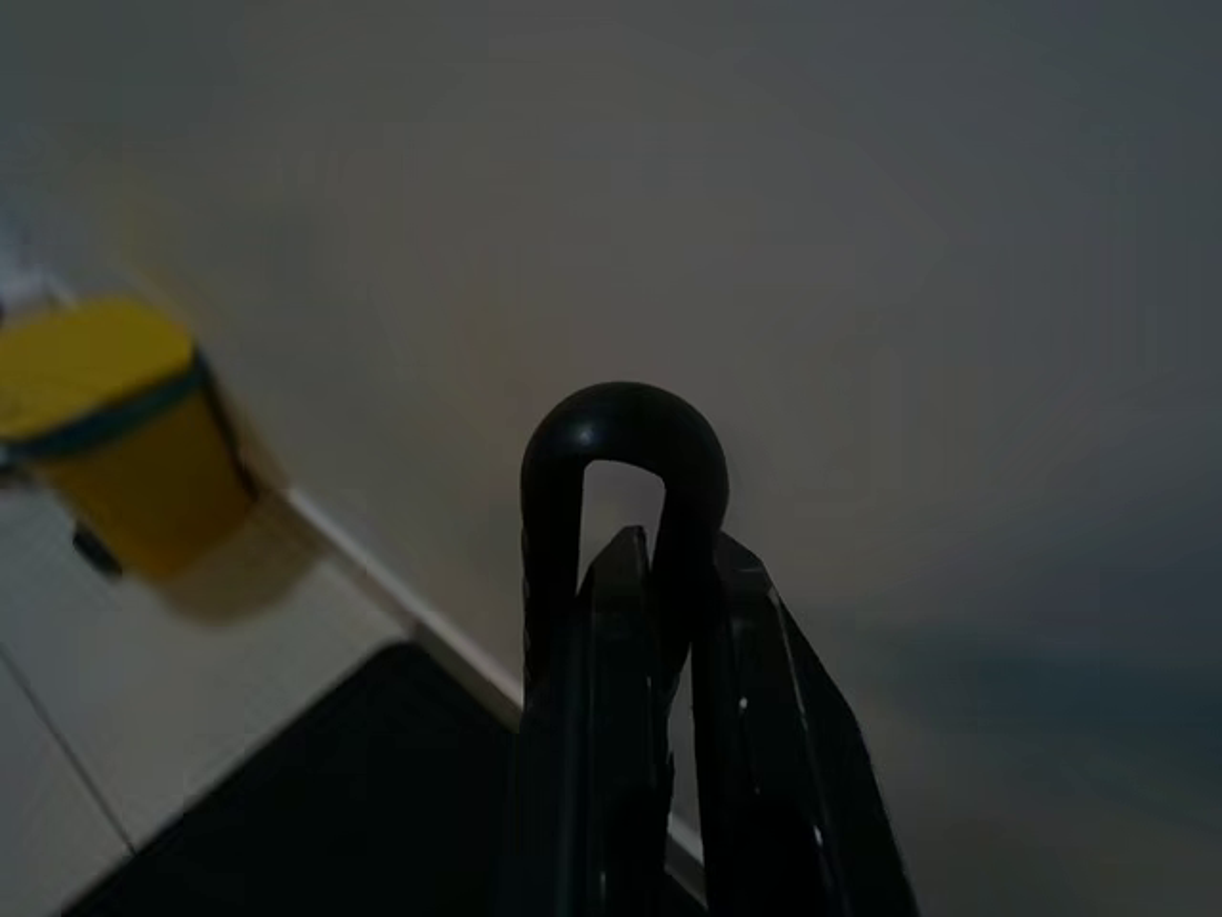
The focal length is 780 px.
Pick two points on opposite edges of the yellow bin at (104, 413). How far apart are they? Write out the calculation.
Actual span ~ 33.1 cm
Opposite edges: (67, 312), (166, 576)
Apparent span = sqrt((166 - 67)**2 + (576 - 312)**2) = 282 px
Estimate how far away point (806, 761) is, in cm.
6.8
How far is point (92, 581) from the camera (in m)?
0.976
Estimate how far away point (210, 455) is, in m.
0.925
